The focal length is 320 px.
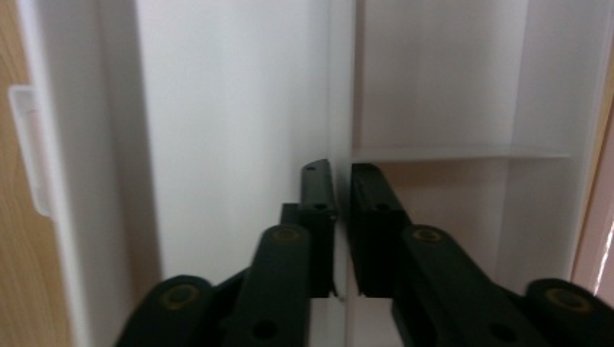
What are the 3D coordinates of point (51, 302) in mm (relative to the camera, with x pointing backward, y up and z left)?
(-230, -96, 188)

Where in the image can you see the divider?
[341,87]

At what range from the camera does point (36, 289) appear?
0.741 ft

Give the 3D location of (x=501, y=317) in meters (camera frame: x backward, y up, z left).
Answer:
(-0.046, -0.021, -0.029)

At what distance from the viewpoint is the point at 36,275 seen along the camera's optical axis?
0.223 meters

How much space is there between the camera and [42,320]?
0.232 m

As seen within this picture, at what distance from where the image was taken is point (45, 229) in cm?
21.6

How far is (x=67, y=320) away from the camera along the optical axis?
0.235 metres

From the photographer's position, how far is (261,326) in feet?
0.153

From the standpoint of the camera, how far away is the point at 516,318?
0.046 meters

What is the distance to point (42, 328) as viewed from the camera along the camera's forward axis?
9.22 inches
